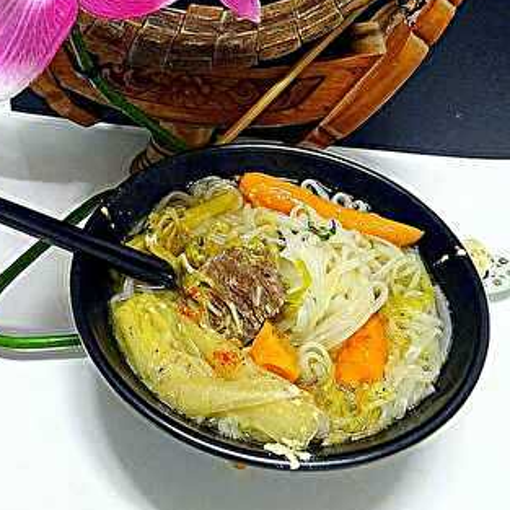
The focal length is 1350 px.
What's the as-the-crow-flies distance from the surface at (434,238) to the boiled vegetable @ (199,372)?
11.6 cm.
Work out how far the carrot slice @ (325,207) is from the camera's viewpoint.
54.7 cm.
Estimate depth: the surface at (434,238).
53.5 cm.
